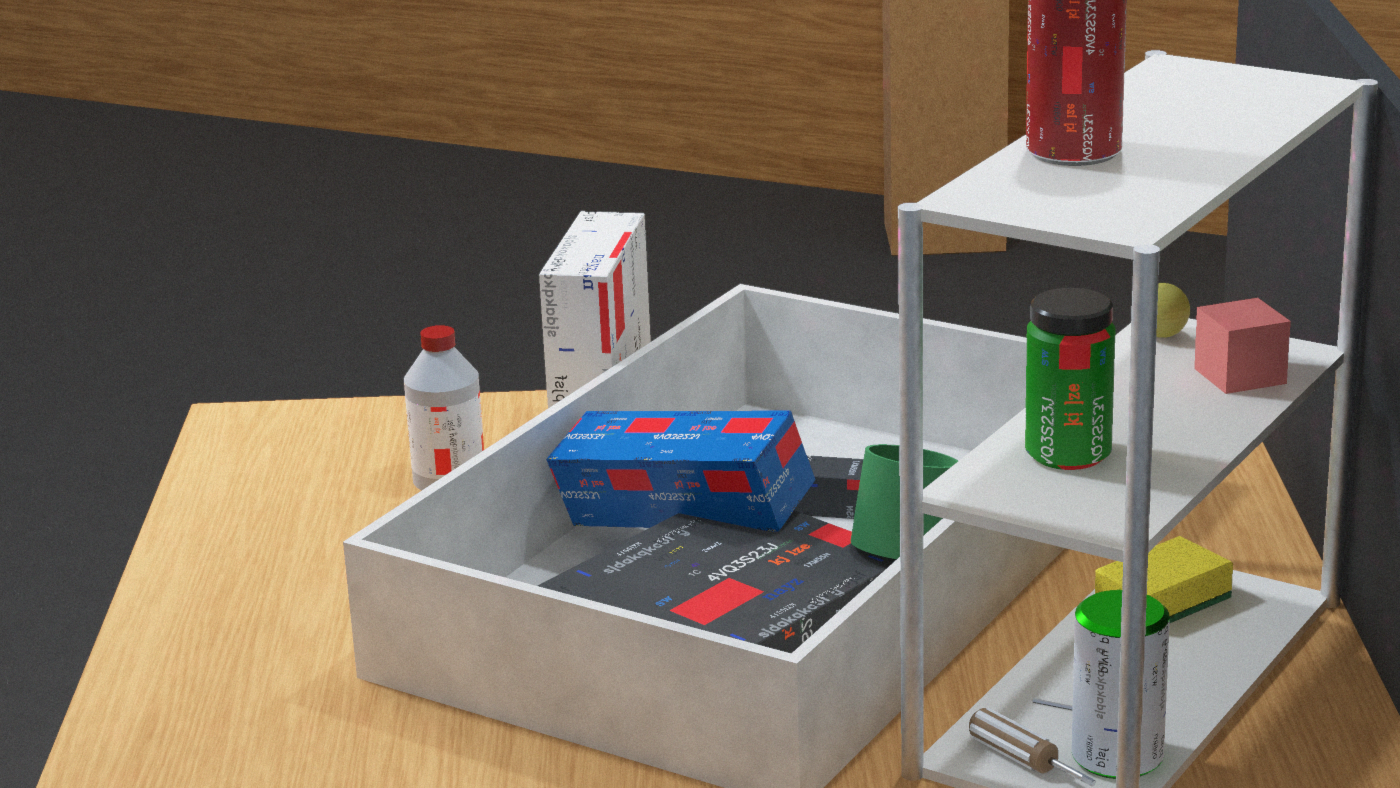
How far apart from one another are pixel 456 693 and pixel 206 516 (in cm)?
43.0

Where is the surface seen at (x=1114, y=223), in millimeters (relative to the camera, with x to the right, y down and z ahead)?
(266, -109, 1668)

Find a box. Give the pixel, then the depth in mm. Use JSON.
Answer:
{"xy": [682, 468], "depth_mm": 2114}

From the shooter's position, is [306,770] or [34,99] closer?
[306,770]

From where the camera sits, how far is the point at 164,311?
5089mm

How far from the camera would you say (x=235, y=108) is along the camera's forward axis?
621.2 centimetres

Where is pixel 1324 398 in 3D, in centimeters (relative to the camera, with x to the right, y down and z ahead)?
(51.3, 0.4, 213.4)

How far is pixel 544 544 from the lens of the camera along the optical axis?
7.308ft

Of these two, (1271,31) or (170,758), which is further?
(1271,31)

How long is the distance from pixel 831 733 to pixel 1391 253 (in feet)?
1.776

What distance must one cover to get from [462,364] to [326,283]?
293.4 centimetres

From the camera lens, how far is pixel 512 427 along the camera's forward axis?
246.9 cm

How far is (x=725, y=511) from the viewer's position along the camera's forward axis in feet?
6.956

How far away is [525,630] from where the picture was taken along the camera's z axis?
1928mm

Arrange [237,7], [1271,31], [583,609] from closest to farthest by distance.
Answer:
[583,609], [1271,31], [237,7]

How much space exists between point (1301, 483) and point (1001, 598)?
31.3 centimetres

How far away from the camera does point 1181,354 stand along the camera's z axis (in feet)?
6.593

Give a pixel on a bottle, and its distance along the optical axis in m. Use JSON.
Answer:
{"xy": [441, 408], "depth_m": 2.307}

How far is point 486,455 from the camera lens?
2.130m
